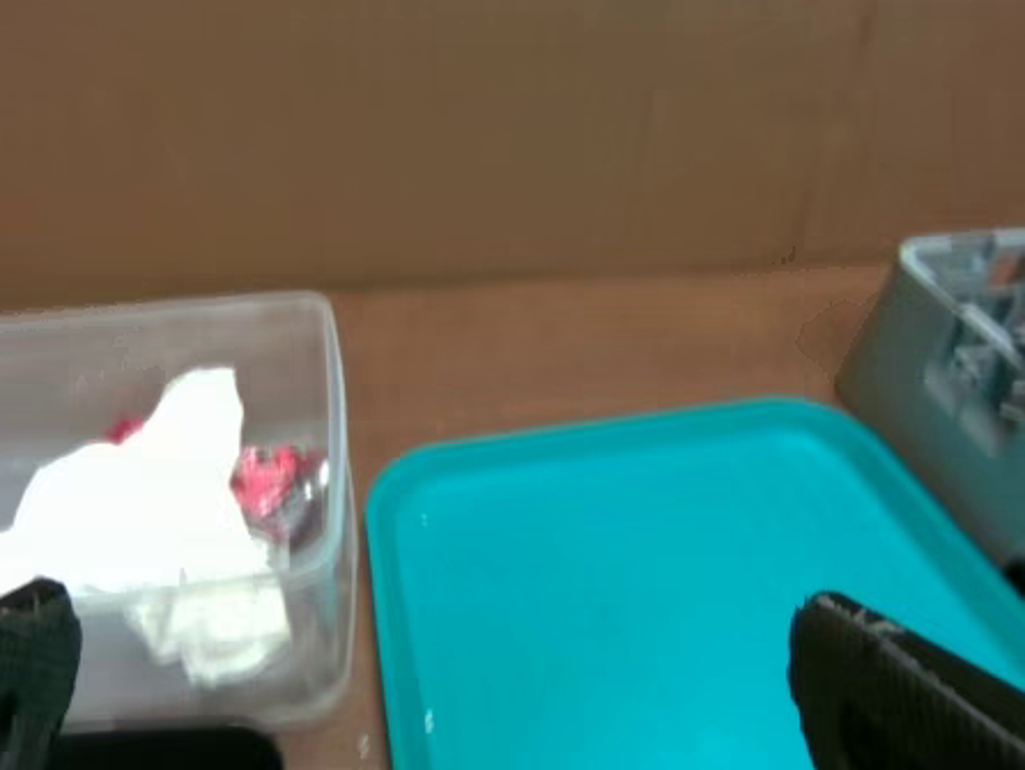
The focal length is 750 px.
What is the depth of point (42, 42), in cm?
47.7
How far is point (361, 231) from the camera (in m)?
0.58
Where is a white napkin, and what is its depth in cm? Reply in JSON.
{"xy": [127, 525], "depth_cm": 37.2}
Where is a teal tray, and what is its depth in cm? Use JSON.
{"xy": [603, 552], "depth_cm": 39.8}
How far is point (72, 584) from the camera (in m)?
0.36
